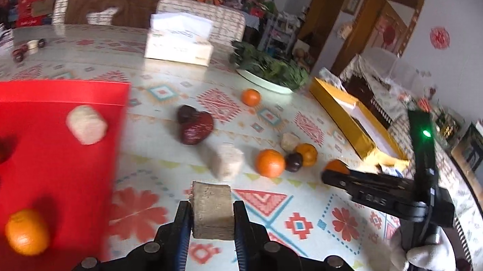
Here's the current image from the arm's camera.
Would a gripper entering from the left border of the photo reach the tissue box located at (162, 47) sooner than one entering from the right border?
yes
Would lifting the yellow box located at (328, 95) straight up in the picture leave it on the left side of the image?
no
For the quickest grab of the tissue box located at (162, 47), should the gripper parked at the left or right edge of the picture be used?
left
